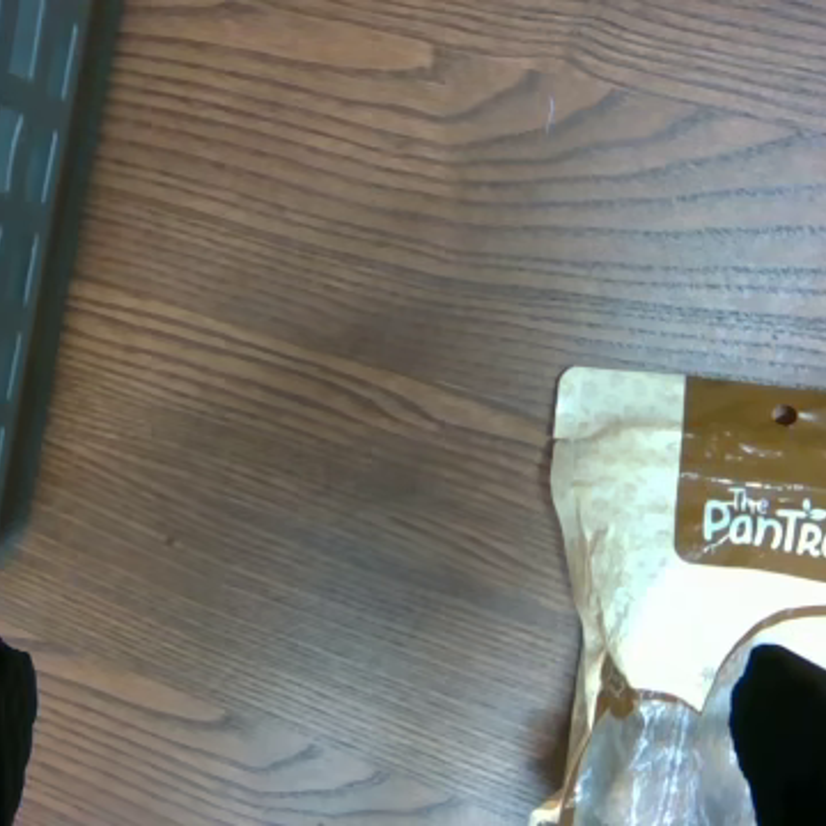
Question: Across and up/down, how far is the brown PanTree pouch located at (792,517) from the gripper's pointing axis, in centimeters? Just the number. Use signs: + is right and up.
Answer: [14, -7]

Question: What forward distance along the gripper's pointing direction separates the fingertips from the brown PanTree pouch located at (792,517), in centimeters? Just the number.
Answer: 14

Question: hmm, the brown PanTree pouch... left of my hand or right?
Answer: right

